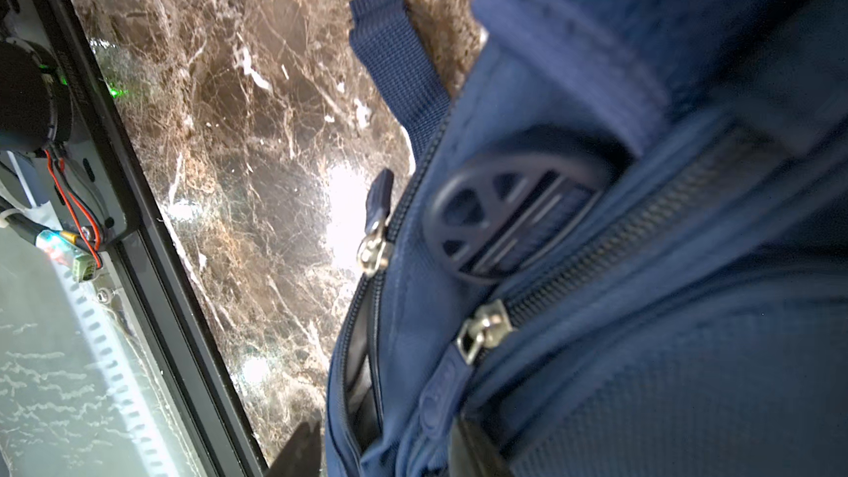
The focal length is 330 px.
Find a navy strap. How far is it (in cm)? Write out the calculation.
Location: (383, 38)
Opposite edges: (374, 81), (429, 58)
Size in pixels = √((429 - 374)² + (81 - 58)²) = 60 px
True size ≈ 2.6 cm
Depth = focal length · true size / size in pixels = 330 · 2.6 / 60 = 14.3 cm
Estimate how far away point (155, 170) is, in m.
0.22
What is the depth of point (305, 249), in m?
0.20
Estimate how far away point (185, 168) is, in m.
0.21
